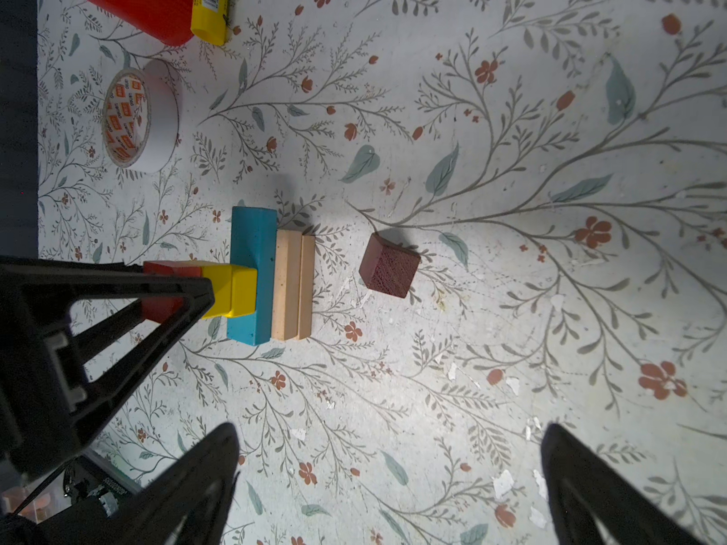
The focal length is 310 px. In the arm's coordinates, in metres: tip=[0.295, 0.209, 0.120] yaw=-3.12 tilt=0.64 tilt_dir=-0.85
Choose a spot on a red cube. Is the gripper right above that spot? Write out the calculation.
Red cube: pixel (389, 265)
Going straight down, the gripper lands at: (463, 352)
Gap right in the picture: about -0.043 m
Gap up in the picture: about 0.052 m
Picture right, in the arm's axes = (cos(yaw), sin(yaw)) = (cos(-3.12), sin(-3.12)) = (-1.000, -0.022)
Picture up, in the arm's axes = (-sin(yaw), cos(yaw)) = (0.022, -1.000)
Move = gap right * picture right + gap up * picture up = -0.043 * (-1.000, -0.022) + 0.052 * (0.022, -1.000) = (0.044, -0.051) m
New position = tip + move = (0.295, 0.209) + (0.044, -0.051) = (0.339, 0.158) m
Length of the move = sqrt(0.044^2 + (-0.051)^2) = 0.067 m
Lined up (within 0.02 m)? 0.067 >= 0.02, so no
